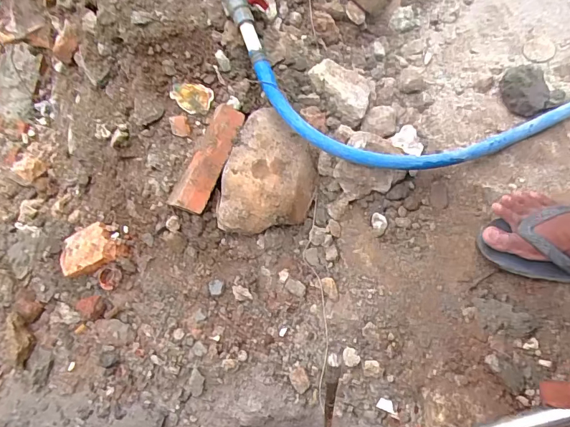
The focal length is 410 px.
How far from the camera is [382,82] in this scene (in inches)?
30.88

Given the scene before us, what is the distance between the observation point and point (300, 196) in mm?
677

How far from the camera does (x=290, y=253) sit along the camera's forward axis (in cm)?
71.3

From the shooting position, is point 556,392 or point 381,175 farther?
point 381,175

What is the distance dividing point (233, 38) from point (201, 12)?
0.071 m

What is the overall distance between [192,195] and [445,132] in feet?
1.487

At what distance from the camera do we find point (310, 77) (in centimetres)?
71.2

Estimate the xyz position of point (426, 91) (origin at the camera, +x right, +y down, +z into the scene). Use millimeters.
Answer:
(267, -230, 776)

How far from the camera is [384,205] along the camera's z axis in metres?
0.685

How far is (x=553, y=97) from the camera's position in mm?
711

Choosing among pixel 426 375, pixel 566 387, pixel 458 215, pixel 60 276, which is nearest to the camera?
pixel 566 387

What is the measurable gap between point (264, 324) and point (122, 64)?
502 millimetres

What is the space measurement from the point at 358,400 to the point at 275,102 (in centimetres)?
48.4

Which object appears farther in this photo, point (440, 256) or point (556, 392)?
point (440, 256)

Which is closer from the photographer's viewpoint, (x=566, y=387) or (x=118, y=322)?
(x=566, y=387)

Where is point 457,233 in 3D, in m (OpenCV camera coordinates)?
(0.275, 0.031, 0.658)

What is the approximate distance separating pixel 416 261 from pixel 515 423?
9.71 inches

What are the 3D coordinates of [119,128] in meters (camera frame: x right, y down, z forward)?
(-0.288, -0.148, 0.717)

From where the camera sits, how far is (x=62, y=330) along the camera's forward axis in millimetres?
732

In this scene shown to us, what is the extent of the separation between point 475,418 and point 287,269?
343 mm

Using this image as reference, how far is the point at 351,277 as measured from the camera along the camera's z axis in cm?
66.3

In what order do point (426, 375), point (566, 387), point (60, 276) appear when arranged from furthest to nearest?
point (60, 276) → point (426, 375) → point (566, 387)

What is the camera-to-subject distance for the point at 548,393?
0.458 metres
